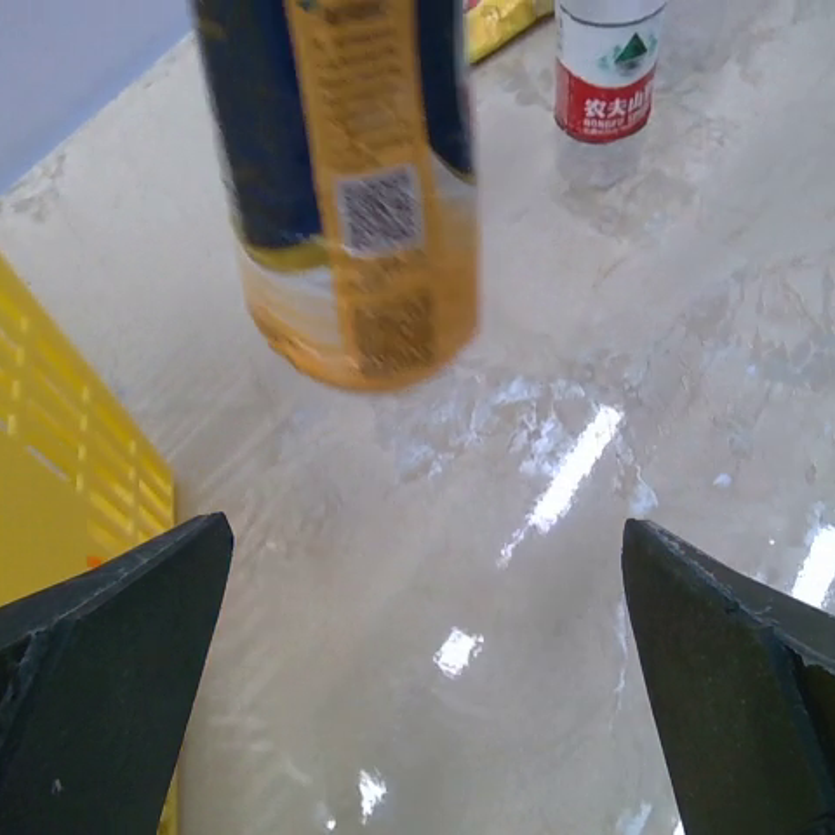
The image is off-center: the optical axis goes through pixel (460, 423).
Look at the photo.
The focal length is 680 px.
Prompt: To reach the bottle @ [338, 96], what x, y, z offset in mm should be added to the fingertip position? Axes are the camera's: x right, y down, z forward.
Response: (-16, -90, -14)

